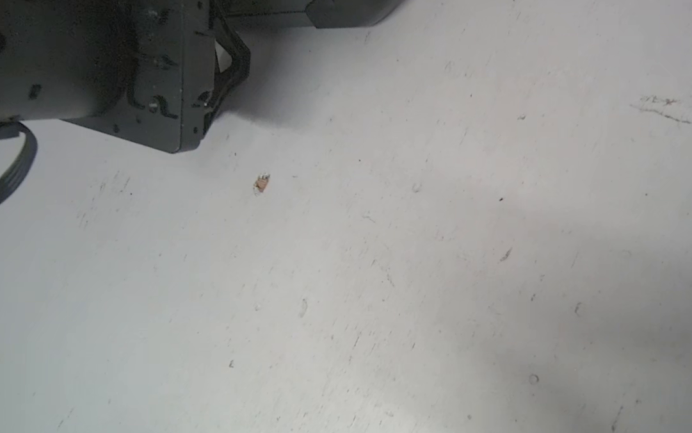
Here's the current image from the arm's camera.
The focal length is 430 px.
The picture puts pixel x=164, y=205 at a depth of 28.5 centimetres.
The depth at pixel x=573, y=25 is 19.3 centimetres.
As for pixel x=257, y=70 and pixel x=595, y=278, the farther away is pixel x=257, y=70.
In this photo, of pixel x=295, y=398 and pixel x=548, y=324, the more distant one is pixel x=295, y=398.
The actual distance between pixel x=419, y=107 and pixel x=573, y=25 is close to 7.5 centimetres.
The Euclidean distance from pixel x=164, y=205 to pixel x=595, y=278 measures 24.8 centimetres.
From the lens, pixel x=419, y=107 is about 21.9 centimetres away.
